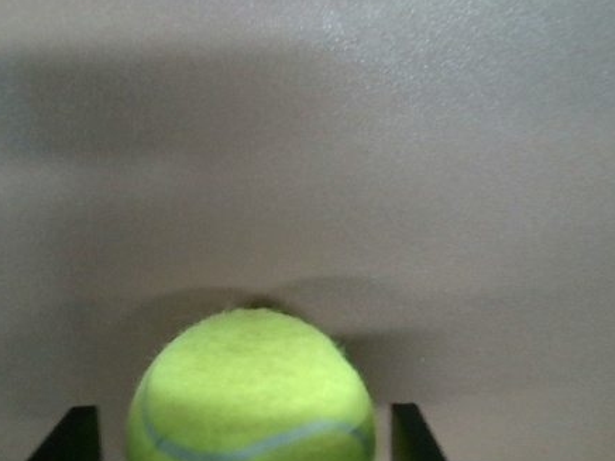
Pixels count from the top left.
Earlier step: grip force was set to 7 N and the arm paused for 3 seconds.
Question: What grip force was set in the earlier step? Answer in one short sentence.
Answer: The grip force was set to 7 N.

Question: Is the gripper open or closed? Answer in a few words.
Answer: Open, with its fingers apart.

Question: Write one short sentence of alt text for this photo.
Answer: A yellow-green tennis ball sits on a plain grey surface between two dark gripper tips.

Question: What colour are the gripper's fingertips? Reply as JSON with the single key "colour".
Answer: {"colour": "black"}

Question: What's the depth of the yellow-green tennis ball at (250, 432) in this frame (m)? Tell me briefly.
Answer: 0.119 m, roughly.

Question: Estimate the camera's range to the surface at (3, 230). Give it in m. Tell me briefly.
Answer: I'd say 0.159 m.

